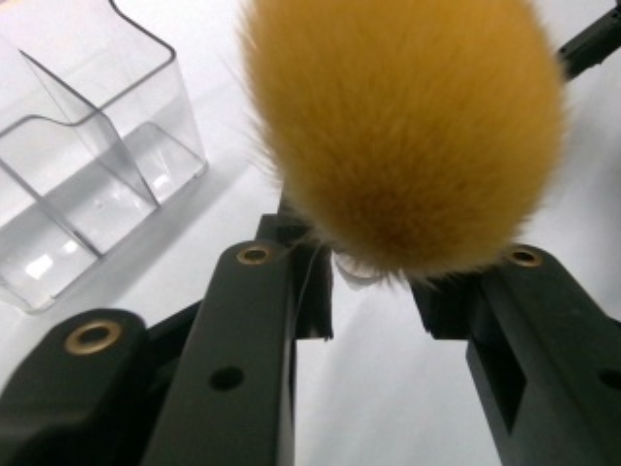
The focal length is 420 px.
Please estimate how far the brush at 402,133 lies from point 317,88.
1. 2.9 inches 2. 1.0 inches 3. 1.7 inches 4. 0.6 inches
4.
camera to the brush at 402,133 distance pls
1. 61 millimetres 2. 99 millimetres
1.
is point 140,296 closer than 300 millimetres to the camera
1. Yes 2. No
1.
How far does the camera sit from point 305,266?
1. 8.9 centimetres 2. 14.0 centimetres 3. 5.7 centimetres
1.
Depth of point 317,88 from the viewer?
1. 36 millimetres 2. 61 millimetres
2.
